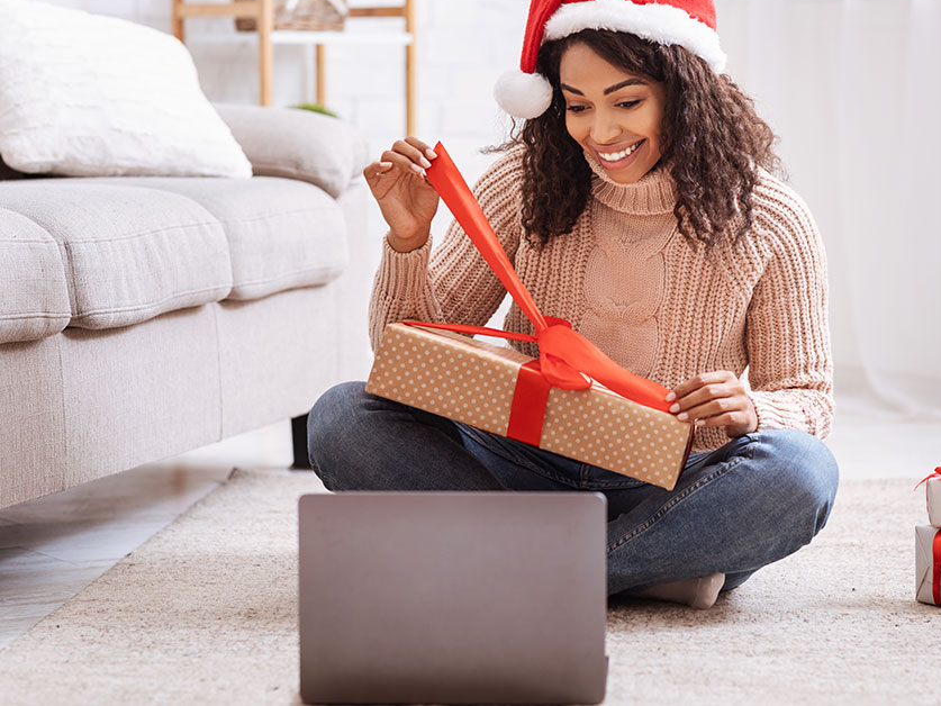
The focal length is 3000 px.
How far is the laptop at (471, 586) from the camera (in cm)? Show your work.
Opposite edges: (298, 600), (605, 600)
True span ≈ 36.9 cm
Span in pixels = 605 - 298 = 307 px
Depth = focal length × true span / span in pixels = 3000 × 36.9 / 307 = 360.6 cm
